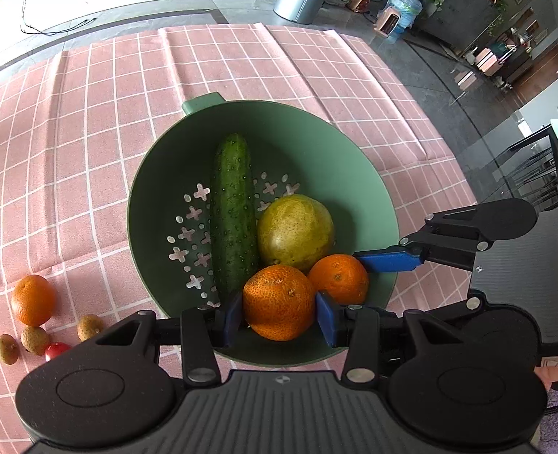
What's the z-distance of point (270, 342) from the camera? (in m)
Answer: approx. 0.164 metres
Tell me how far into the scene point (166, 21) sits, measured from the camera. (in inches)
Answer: approx. 35.1 inches
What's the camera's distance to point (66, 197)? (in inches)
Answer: approx. 7.7 inches
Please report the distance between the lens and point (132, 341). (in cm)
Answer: approx. 7.9 centimetres
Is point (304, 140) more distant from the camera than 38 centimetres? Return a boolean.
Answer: false
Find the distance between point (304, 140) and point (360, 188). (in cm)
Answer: approx. 6.5 centimetres
